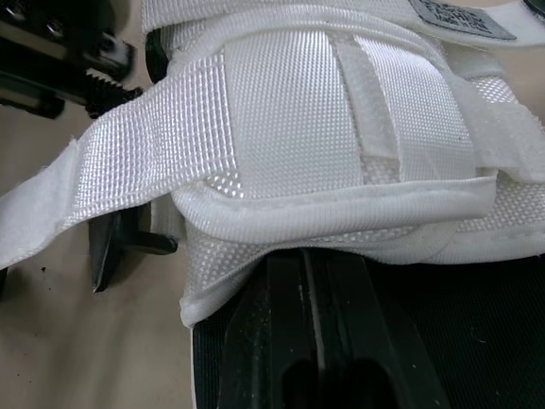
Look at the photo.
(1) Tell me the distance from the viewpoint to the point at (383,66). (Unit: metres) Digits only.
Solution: 0.080
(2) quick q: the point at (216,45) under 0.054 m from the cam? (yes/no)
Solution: no
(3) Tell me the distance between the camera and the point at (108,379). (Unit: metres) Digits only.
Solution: 0.109
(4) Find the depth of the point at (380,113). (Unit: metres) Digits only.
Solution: 0.074
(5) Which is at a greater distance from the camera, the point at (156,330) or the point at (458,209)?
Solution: point at (156,330)
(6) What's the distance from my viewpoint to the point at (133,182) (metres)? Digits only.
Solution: 0.077
